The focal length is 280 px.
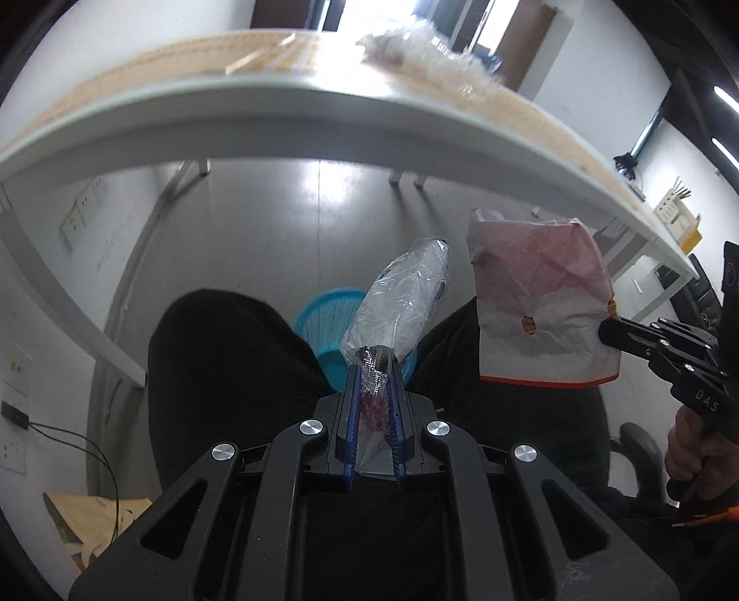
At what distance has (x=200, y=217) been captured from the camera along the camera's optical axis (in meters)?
0.983

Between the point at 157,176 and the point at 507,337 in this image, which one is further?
the point at 157,176

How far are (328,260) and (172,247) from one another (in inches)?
24.66

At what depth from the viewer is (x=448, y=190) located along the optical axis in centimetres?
159.2

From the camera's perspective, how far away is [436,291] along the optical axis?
0.536 ft

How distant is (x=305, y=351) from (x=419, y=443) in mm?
289

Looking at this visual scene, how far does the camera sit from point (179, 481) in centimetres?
4.9

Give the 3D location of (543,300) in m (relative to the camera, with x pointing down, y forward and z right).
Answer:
(-0.005, 0.177, 0.121)

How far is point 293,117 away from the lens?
0.483 feet

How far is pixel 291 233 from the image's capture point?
3.478 feet

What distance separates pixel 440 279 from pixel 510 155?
0.135 metres

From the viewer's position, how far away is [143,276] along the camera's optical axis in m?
0.766

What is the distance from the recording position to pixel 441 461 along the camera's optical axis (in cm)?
6.9

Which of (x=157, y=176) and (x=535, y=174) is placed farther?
(x=157, y=176)

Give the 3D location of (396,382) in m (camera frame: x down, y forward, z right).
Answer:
(0.029, 0.105, 0.009)

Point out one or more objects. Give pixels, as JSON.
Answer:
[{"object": "clear plastic wrapper", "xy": [401, 300]}]

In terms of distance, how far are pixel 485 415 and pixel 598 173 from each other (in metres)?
0.418

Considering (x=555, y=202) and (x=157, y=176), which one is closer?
(x=555, y=202)
